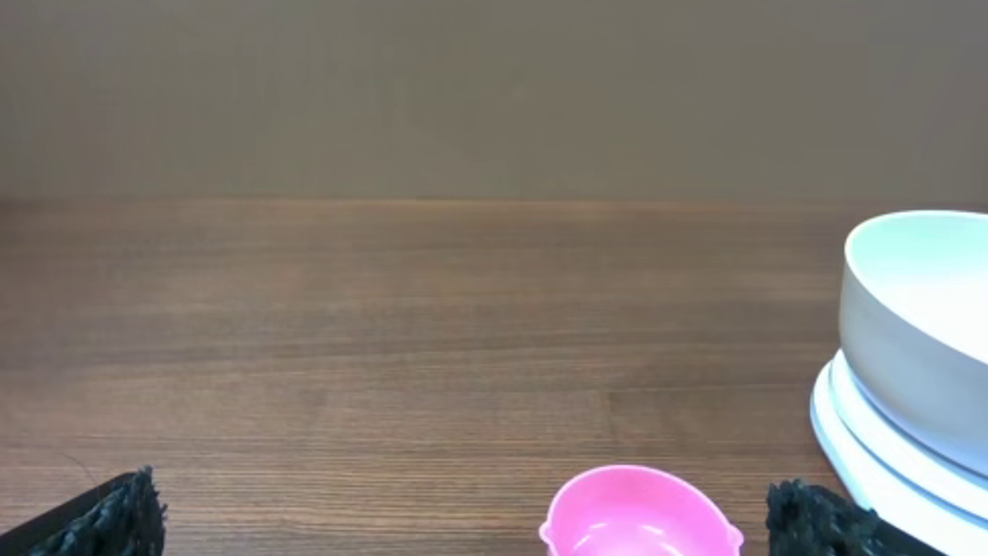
- My fingers vs the scale at (885,482): how far apart, left to right? Round it.
- 18 cm right.
- Quick check: fingertips to the scale at (885,482), along the approach axis, how far? Round it.
- Roughly 15 cm.
